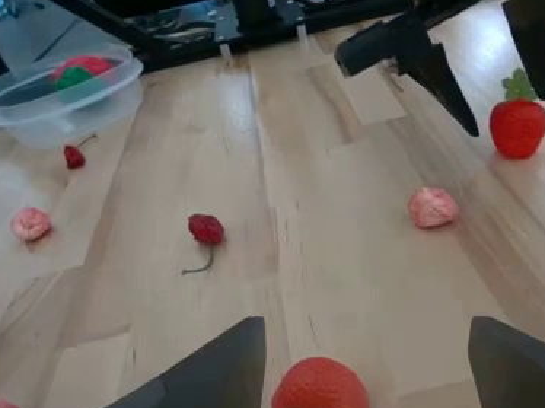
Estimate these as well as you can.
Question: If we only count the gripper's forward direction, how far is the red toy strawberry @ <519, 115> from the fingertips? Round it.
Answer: approx. 9 inches

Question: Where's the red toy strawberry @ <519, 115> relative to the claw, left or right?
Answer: right

